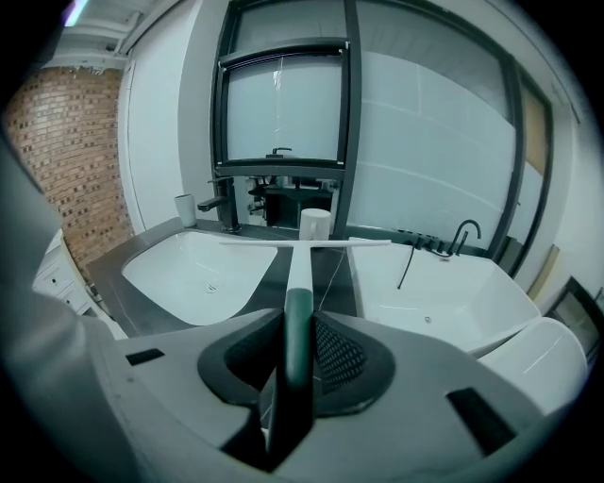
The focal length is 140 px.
Q: Which is the more faraway one, the green grip at pixel x=299, y=333 or point x=208, y=284?
A: Point x=208, y=284
Q: Between point x=190, y=147 and the green grip at pixel x=299, y=333, how far is it?
A: 107.3 cm
Q: Find the depth of point x=350, y=214.
A: 92.1 cm
Q: Point x=300, y=290 is how far from the camera?
A: 11.2 cm
Q: What depth would a depth sensor at the camera report for point x=236, y=302?
A: 34.1 cm
Q: Quick one: depth of point x=185, y=185?
A: 69.6 cm
Q: what is distance of point x=190, y=147 to the camera
A: 64.9 cm
Q: How far off is point x=236, y=302 from point x=208, y=284?
A: 14.2 cm
